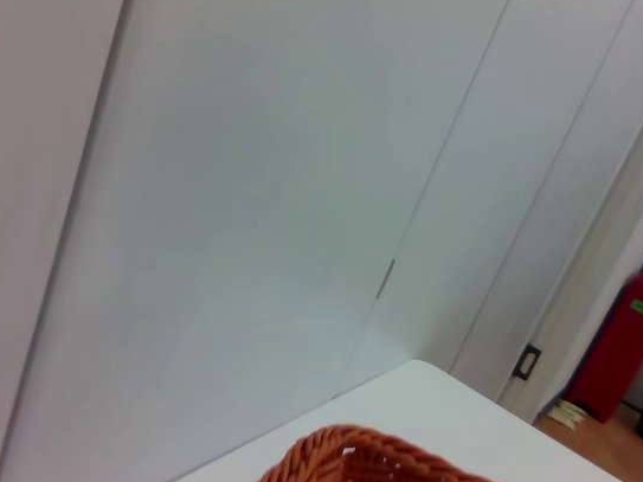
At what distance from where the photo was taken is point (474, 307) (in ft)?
3.349

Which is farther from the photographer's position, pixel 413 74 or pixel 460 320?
pixel 460 320

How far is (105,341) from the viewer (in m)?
0.379

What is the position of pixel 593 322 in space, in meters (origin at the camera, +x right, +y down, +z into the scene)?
(0.902, 0.272, 2.441)

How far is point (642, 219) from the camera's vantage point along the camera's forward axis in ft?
7.202

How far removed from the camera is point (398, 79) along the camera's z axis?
500 millimetres

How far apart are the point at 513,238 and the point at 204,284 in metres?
0.663

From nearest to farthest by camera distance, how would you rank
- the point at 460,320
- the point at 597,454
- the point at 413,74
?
1. the point at 413,74
2. the point at 460,320
3. the point at 597,454

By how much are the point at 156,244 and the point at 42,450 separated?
12.6cm

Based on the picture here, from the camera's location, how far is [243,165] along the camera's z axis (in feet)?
1.314

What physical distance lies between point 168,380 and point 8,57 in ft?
0.813

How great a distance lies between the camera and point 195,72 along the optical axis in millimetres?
336

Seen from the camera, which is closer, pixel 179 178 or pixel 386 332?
pixel 179 178

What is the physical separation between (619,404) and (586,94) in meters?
2.415

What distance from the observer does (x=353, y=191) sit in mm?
529

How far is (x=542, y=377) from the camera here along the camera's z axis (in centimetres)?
233.0

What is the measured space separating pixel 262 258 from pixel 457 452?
376 millimetres

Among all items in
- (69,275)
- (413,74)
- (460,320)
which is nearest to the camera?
(69,275)

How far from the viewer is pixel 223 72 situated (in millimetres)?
351

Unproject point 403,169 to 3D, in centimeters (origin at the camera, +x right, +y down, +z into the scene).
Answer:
(6.6, -5.7, 58.2)

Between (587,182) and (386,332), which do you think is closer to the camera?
(386,332)

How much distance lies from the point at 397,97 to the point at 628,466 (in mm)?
2450

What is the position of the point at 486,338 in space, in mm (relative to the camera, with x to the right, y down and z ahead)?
(268, 159, 1188)
